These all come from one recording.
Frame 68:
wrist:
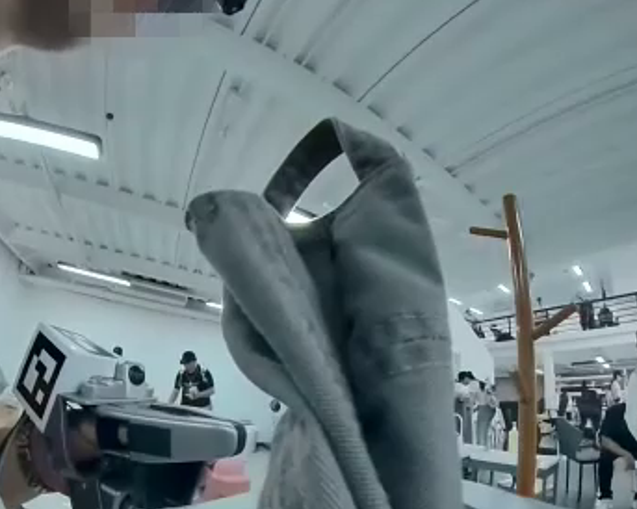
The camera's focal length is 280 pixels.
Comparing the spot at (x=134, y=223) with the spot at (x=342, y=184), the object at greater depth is the spot at (x=134, y=223).
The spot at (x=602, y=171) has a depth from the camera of 1.46 metres.
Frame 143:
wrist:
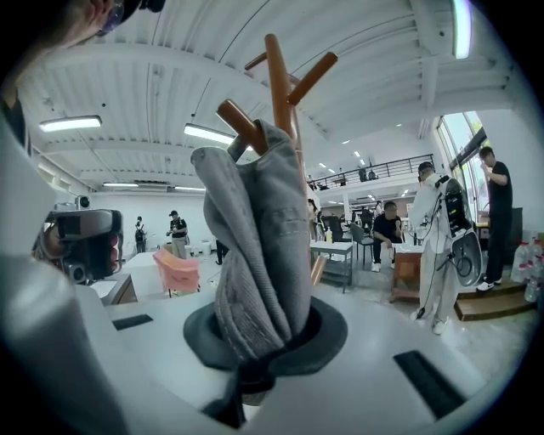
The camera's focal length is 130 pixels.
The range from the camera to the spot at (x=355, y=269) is 1.90 metres.
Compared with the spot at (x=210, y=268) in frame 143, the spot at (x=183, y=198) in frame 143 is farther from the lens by 0.75 metres.
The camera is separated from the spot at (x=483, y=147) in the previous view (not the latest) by 1.71 metres.
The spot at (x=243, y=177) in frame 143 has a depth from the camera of 0.09 metres.
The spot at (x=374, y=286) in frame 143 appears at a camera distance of 1.48 metres.
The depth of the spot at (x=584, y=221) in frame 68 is 1.95 metres.
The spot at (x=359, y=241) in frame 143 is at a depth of 2.07 metres.
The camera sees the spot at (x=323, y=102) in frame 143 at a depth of 1.42 metres.
